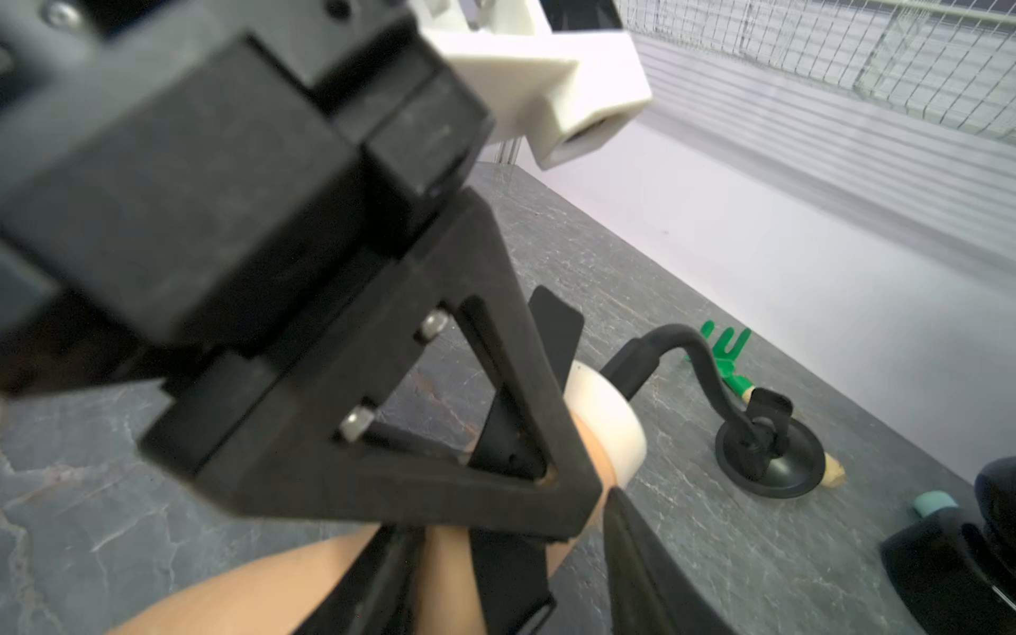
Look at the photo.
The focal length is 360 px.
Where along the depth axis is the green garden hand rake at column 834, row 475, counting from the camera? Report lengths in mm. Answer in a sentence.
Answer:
The depth is 270mm.
